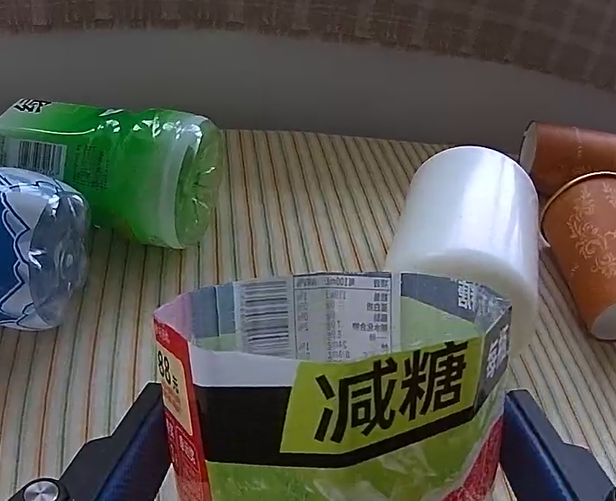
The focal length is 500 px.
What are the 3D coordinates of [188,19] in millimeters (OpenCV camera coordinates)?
(-87, -166, 325)

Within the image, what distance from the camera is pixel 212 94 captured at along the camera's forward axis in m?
0.369

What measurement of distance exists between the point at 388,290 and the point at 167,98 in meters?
0.299

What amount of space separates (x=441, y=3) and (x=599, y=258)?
0.233m

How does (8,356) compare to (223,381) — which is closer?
(223,381)

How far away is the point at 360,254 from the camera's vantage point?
0.274 m

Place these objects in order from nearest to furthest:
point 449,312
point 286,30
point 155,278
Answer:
point 449,312 < point 155,278 < point 286,30

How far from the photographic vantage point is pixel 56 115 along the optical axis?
22.5 cm

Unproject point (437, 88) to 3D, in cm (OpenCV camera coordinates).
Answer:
(11.1, -14.0, 40.5)

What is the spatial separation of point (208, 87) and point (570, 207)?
0.271m

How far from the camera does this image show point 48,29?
0.301 m

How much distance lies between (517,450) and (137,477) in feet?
0.262

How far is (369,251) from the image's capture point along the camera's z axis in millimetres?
277

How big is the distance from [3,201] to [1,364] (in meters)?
0.071

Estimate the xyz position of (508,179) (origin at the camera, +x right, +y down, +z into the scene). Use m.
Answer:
(0.096, -0.035, 0.224)

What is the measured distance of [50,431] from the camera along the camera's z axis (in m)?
0.166

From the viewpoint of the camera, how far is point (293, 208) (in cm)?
29.2

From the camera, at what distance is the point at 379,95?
1.309 ft

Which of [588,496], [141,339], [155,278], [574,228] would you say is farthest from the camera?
[574,228]

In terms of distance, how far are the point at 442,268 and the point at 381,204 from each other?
133 millimetres

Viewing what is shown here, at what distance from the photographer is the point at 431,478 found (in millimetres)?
80

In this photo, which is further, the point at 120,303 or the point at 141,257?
the point at 141,257

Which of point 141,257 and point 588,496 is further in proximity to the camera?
point 141,257
